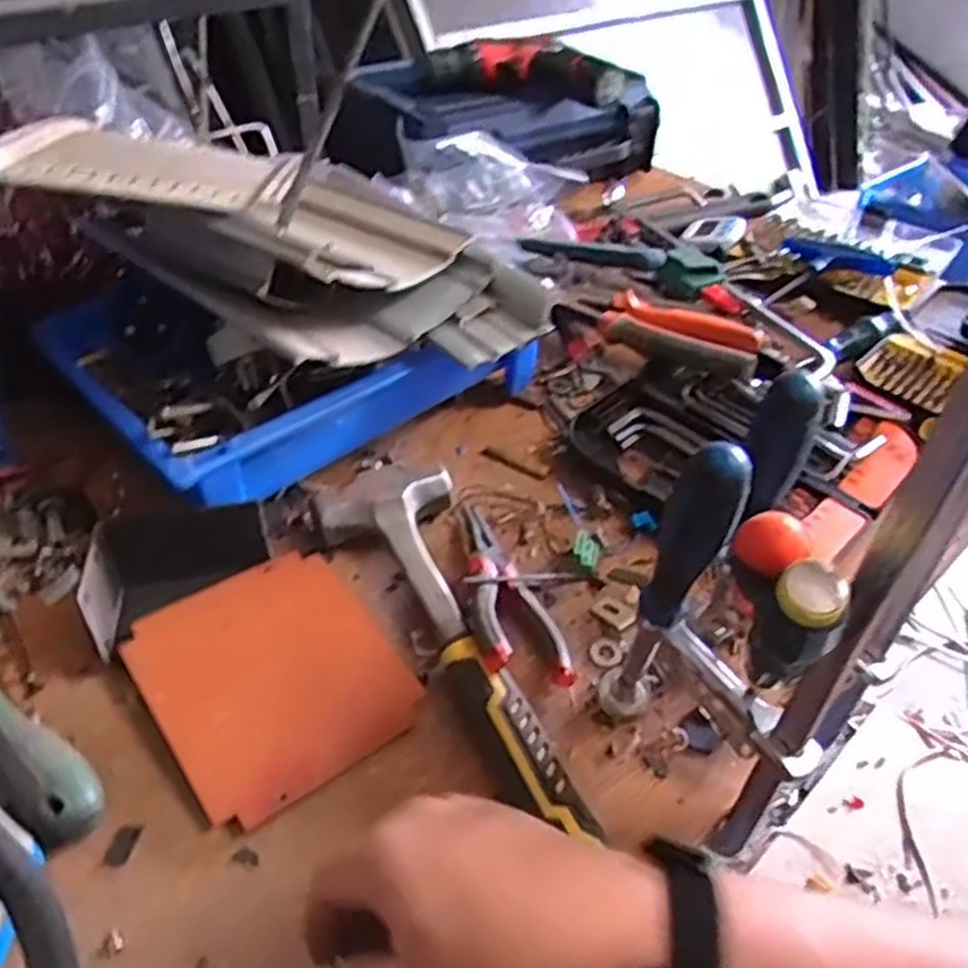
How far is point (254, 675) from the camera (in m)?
0.475
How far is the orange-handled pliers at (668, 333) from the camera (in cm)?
71.8
